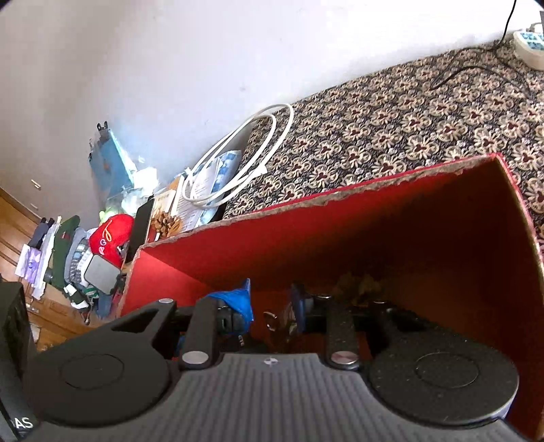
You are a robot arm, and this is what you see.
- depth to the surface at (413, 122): 0.275 m
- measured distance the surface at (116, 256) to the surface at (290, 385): 0.659 m
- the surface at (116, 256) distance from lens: 0.564 m
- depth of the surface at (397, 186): 0.109 m
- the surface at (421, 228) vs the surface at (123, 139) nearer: The surface at (421, 228)
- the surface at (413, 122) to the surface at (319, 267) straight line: 0.236 m
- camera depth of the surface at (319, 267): 0.198 m
